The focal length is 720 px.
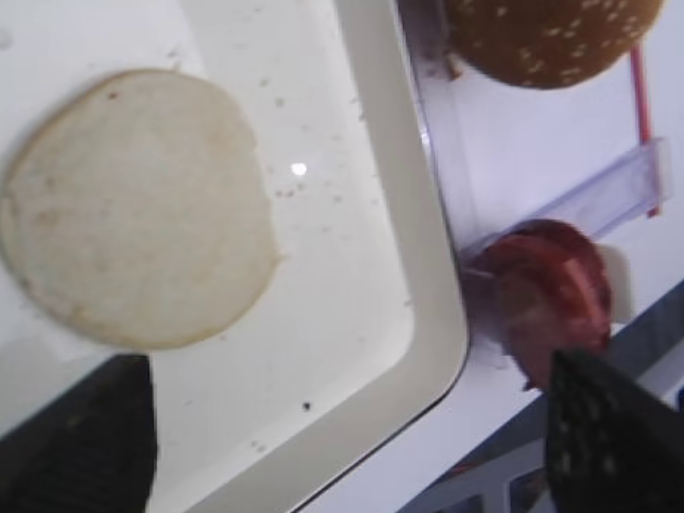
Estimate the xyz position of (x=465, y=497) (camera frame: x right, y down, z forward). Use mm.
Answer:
(78, 151, 461)

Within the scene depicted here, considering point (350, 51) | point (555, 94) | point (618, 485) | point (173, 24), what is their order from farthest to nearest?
point (555, 94), point (350, 51), point (173, 24), point (618, 485)

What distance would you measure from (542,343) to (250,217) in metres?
0.128

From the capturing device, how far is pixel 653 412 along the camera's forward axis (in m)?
0.094

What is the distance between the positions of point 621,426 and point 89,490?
6.9 centimetres

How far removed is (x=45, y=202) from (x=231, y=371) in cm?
9.2

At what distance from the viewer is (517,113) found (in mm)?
338

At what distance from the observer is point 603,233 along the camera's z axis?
38.9 centimetres

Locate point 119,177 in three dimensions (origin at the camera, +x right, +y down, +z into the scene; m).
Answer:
(-0.067, -0.024, 0.219)

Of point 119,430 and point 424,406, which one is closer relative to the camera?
point 119,430

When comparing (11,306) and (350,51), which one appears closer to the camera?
(11,306)

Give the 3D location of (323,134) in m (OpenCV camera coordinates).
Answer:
(-0.007, -0.046, 0.272)

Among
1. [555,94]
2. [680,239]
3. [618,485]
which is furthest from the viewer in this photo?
[680,239]

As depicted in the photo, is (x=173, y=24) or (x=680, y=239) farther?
(x=680, y=239)

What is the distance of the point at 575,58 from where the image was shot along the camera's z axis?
0.239 m

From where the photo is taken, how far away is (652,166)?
1.324 ft

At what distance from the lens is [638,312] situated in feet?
1.422

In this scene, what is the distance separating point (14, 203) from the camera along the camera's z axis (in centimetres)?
20.8

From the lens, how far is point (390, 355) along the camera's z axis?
1.030 feet

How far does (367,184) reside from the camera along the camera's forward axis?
0.289 meters

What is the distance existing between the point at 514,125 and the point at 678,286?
0.200 meters

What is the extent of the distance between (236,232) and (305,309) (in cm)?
5.3

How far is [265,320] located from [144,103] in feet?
0.305
